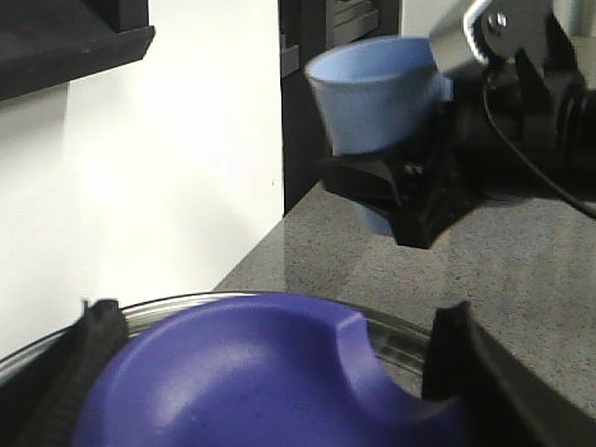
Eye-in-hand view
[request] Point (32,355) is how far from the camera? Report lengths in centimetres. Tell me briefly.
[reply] Depth: 16.3 centimeters.
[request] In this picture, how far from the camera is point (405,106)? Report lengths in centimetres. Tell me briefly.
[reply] 33.4 centimeters from the camera.
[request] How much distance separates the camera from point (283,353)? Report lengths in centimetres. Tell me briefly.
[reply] Around 11.0 centimeters.
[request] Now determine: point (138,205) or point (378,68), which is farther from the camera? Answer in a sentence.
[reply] It's point (138,205).
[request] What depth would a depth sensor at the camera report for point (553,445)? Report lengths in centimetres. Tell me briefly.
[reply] 7.5 centimeters.
